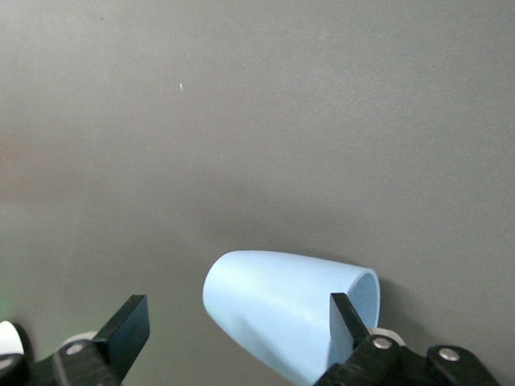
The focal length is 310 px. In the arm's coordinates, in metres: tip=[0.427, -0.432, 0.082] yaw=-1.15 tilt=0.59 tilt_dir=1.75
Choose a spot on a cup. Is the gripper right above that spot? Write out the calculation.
Cup: at (282, 309)
Going straight down, the gripper lands at: (260, 304)
Gap right in the image ≈ 0.014 m
Gap up in the image ≈ 0.000 m
Image right, in the arm's axes = (cos(yaw), sin(yaw)) = (cos(-1.15), sin(-1.15)) = (0.408, -0.913)
Image up, in the arm's axes = (-sin(yaw), cos(yaw)) = (0.913, 0.408)
Move = gap right * image right + gap up * image up = 0.014 * (0.408, -0.913) + 0.000 * (0.913, 0.408) = (0.006, -0.013) m
Target = tip + move = (0.427, -0.432) + (0.006, -0.013) = (0.433, -0.445) m
Distance to move = sqrt(0.006^2 + (-0.013)^2) = 0.014 m
Lined up (within 0.02 m)? 0.014 < 0.02, so yes
